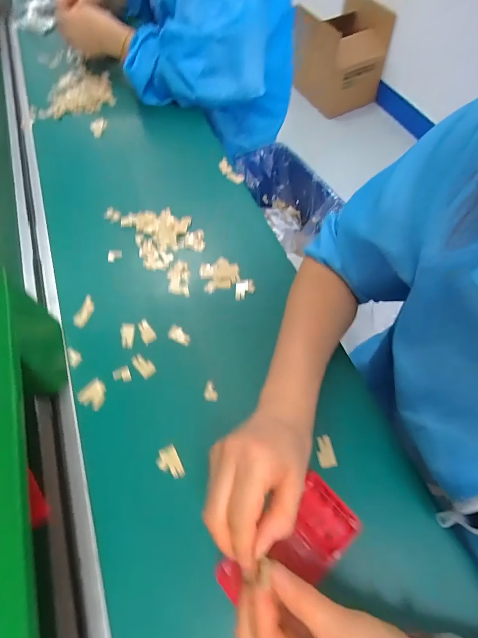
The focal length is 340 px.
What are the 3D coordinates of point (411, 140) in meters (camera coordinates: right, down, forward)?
(0.882, -0.910, 1.752)

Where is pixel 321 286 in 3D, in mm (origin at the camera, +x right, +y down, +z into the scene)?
(85, -34, 353)

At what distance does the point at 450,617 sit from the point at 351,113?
6.185ft

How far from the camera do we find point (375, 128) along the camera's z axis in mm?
1681

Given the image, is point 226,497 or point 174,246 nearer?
point 226,497

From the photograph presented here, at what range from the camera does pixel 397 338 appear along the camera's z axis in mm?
309

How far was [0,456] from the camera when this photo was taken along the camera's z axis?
26.3cm

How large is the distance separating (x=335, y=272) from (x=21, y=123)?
697 mm

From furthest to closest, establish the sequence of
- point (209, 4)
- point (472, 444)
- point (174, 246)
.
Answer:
point (209, 4)
point (174, 246)
point (472, 444)

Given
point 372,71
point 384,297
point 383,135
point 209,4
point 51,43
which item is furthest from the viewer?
point 383,135

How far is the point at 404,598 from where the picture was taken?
299 millimetres

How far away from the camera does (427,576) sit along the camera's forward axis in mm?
308

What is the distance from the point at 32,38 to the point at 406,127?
64.52 inches

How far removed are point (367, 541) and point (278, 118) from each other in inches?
34.28

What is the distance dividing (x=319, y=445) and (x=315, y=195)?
0.575 m

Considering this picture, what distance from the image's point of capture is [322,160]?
5.654ft

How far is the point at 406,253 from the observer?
28.0 cm

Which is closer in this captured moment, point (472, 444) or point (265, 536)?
point (265, 536)

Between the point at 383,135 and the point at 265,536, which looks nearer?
the point at 265,536

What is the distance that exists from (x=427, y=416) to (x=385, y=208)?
7.08 inches

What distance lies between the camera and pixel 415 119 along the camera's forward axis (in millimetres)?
1701

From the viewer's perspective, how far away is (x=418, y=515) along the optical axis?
34.2 centimetres

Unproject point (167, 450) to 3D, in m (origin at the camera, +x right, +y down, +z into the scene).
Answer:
(-0.072, 0.134, 0.348)
